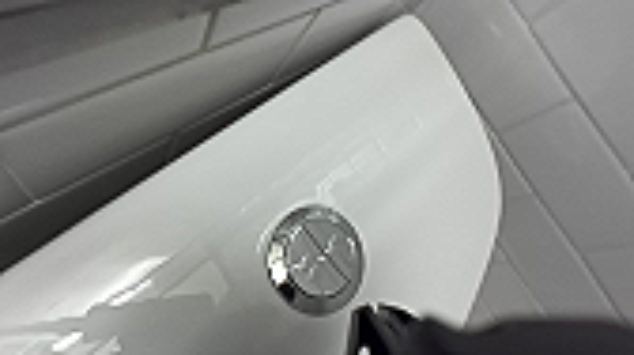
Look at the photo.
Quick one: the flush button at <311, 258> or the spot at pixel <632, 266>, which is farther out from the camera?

the spot at pixel <632, 266>

